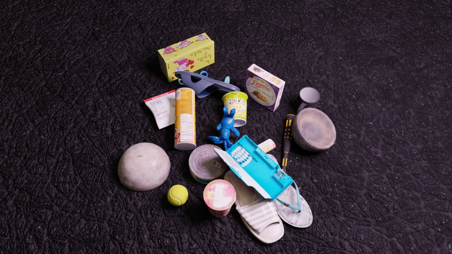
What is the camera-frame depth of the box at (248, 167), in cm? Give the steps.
Opposite edges: (219, 149), (274, 199)
Real size across the line of sight ≈ 23.9 cm
Apparent size = √((274 - 219)² + (199 - 149)²) = 74 px
Focal length ≈ 320 px
Depth = focal length · real size / apparent size = 320 · 23.9 / 74 = 103.4 cm
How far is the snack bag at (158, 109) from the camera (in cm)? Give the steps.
Opposite edges: (143, 101), (175, 90)
Real size across the line of sight ≈ 12.6 cm
Apparent size = √((175 - 143)² + (101 - 90)²) = 34 px
Depth = focal length · real size / apparent size = 320 · 12.6 / 34 = 118.6 cm
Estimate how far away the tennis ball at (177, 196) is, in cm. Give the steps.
Opposite edges: (177, 184), (177, 206)
Real size across the line of sight ≈ 7.0 cm
Apparent size = 206 - 184 = 22 px
Depth = focal length · real size / apparent size = 320 · 7.0 / 22 = 101.8 cm
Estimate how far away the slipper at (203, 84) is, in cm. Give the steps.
Opposite edges: (178, 71), (239, 91)
Real size across the line of sight ≈ 24.7 cm
Apparent size = √((239 - 178)² + (91 - 71)²) = 64 px
Depth = focal length · real size / apparent size = 320 · 24.7 / 64 = 123.5 cm
